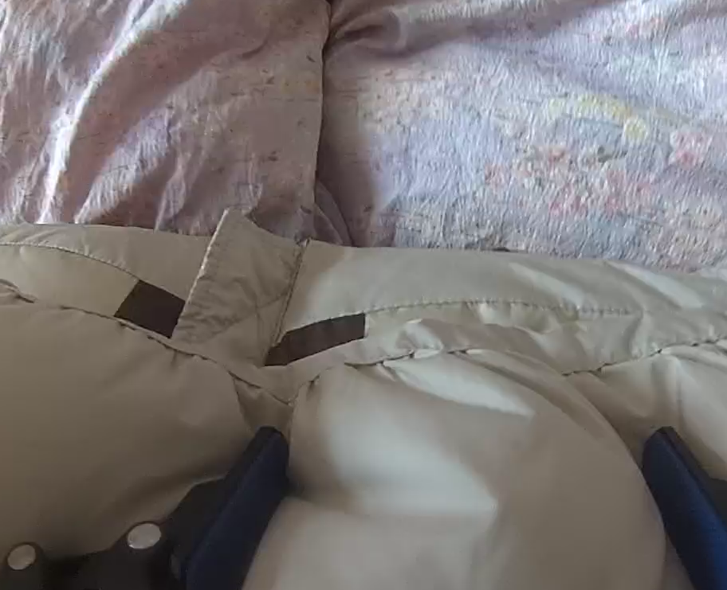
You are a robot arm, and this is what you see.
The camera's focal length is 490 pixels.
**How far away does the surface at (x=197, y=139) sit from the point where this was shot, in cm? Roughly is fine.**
It's about 20 centimeters away.

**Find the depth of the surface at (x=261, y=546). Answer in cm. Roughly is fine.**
I'd say 9 centimeters.

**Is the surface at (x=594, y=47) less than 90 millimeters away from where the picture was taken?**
no

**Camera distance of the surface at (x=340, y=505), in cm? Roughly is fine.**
Estimated at 10 centimeters.

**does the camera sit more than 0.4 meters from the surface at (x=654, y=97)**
no

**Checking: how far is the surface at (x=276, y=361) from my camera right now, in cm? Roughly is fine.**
15 centimeters, roughly.

